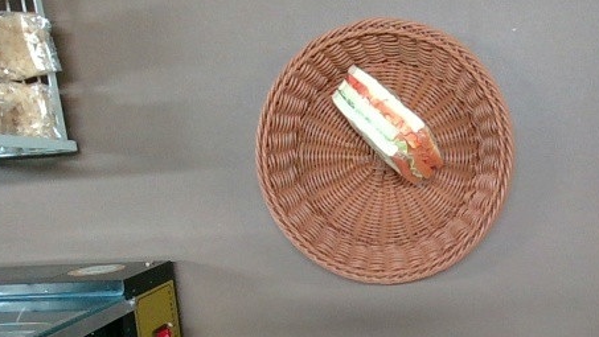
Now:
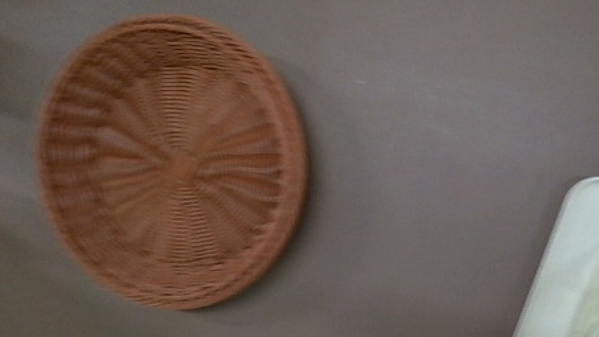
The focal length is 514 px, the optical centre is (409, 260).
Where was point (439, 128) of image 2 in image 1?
[594, 45]
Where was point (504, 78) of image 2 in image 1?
out of view
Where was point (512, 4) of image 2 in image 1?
out of view
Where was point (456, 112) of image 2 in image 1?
out of view
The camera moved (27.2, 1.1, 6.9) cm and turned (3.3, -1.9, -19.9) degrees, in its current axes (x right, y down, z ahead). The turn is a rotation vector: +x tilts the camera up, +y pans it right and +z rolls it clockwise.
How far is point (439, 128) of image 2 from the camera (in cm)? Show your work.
Same point in image 1: (594, 45)
Lens distortion: small
Corrected for the turn = (594, 45) rotated by (-3.3, 1.9, 19.9) degrees = (667, 153)
Disparity in x = 667 − 439 = 228 px
Pixels from centre = 667 − 409 = 258 px
Depth = (focal length × move right − pixels from centre × move ahead) ÷ disparity = (514 × 27.2 − 258 × 6.9) ÷ 228 = (13980.8 − 1780.2) ÷ 228 = 12200.6 ÷ 228 = 53.5 cm
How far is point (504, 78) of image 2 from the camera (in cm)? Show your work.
Same point in image 1: out of view, so can't triangulate
Estimated depth ≈ 51.9 cm
